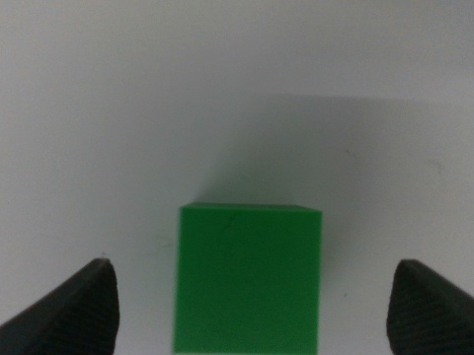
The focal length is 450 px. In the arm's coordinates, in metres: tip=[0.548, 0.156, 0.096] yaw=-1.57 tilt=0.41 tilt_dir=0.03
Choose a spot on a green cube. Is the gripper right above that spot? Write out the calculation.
Green cube: at (249, 278)
Going straight down, the gripper lands at: (248, 274)
Gap right in the image: about 0.000 m
Gap up in the image: about -0.001 m
Image right, in the arm's axes = (cos(yaw), sin(yaw)) = (cos(-1.57), sin(-1.57)) = (0.001, -1.000)
Image up, in the arm's axes = (-sin(yaw), cos(yaw)) = (1.000, 0.001)
Move = gap right * image right + gap up * image up = 0.000 * (0.001, -1.000) + (-0.001) * (1.000, 0.001) = (-0.001, 0.000) m
Goal = tip + move = (0.548, 0.156) + (-0.001, 0.000) = (0.547, 0.156) m
Distance to move = sqrt((-0.001)^2 + 0.000^2) = 0.001 m
Lined up (within 0.02 m)? 0.001 < 0.02, so yes
